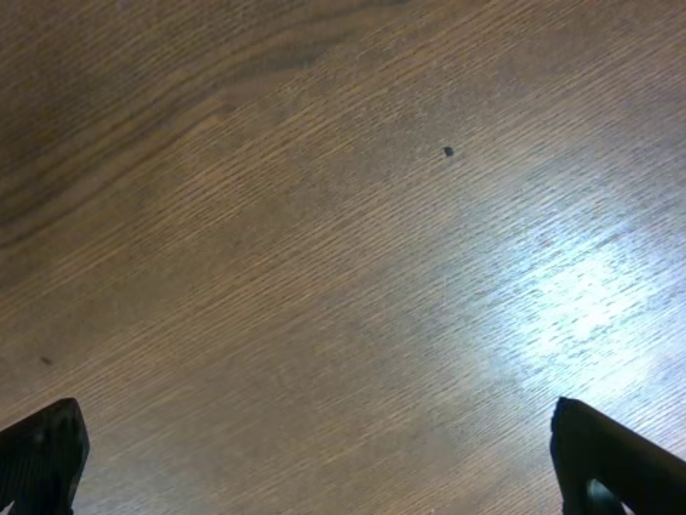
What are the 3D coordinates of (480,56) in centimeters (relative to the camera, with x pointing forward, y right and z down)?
(22.1, 6.4, -9.4)

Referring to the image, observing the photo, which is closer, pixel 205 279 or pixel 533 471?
pixel 205 279

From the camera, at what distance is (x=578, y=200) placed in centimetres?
24.1

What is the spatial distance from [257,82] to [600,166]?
0.17 meters

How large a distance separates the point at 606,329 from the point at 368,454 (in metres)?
0.14

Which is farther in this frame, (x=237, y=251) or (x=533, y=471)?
(x=533, y=471)

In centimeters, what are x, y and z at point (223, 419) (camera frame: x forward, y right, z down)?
(23.8, -6.2, 8.5)

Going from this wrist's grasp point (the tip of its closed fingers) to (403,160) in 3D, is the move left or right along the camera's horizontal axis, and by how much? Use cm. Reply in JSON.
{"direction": "right", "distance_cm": 3.6}

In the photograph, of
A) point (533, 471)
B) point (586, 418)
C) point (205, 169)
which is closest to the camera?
point (586, 418)

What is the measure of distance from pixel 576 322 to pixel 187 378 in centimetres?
20.6

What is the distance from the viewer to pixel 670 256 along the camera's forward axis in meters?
0.26

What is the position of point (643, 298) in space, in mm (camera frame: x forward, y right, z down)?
(257, 159, 22)

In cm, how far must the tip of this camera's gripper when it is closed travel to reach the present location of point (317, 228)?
14.0

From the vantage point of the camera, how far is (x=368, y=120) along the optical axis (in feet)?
0.72

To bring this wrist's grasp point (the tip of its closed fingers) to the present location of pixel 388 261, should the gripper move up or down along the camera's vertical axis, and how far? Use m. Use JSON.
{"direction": "up", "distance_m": 0.033}

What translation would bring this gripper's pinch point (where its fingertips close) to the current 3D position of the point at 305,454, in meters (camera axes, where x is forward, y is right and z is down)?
(0.153, -0.013, 0.071)

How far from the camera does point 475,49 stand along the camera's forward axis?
0.22 metres

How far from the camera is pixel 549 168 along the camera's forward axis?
0.24 meters

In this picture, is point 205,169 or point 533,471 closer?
point 205,169

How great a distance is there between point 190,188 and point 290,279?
65 mm

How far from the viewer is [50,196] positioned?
0.21 meters

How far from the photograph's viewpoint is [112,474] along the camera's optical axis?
9.26 inches

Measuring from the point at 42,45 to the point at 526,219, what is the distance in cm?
24.1

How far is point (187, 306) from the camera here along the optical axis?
224mm

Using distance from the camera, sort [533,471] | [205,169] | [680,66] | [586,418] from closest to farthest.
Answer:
1. [586,418]
2. [205,169]
3. [680,66]
4. [533,471]

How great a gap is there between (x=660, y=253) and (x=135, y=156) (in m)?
0.27

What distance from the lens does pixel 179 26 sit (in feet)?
0.66
